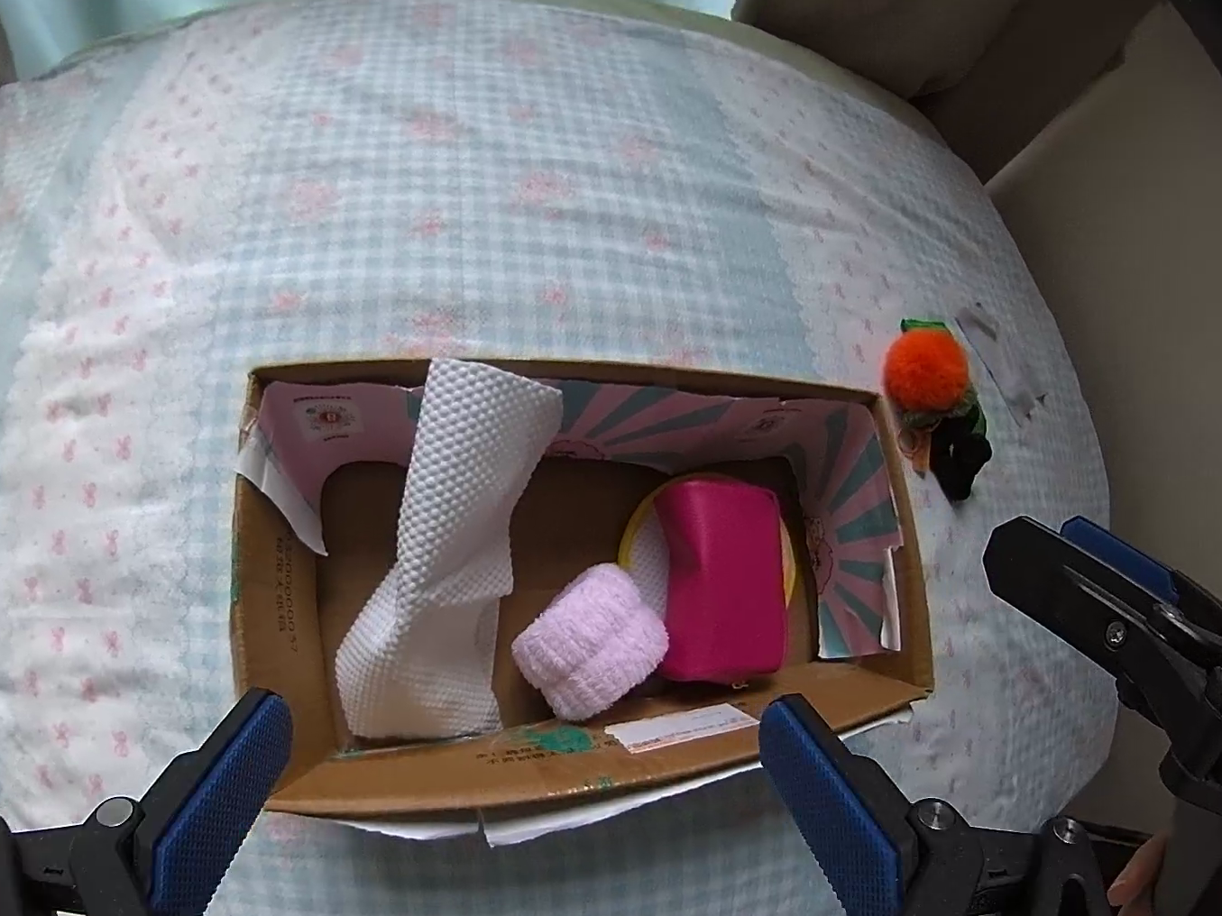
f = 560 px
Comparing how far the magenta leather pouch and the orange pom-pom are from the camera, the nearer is the magenta leather pouch.
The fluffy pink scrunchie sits 10 in from the camera.
